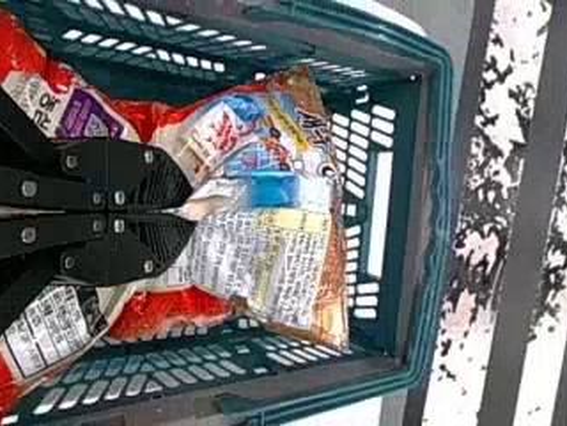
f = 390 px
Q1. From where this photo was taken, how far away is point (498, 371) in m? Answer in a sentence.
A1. I'd estimate 1.81 m.

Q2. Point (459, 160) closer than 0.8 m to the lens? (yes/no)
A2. no

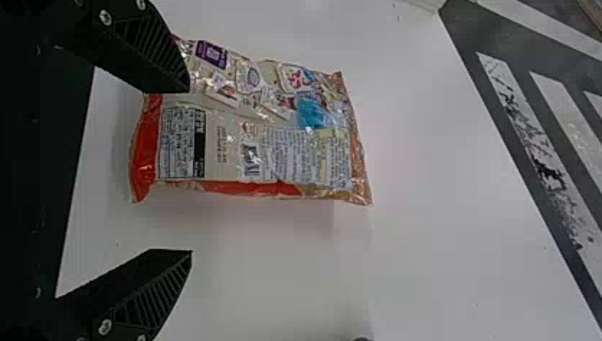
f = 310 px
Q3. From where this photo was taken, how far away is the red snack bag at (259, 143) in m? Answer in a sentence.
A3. I'd estimate 0.27 m.

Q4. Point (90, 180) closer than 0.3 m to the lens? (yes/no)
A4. yes

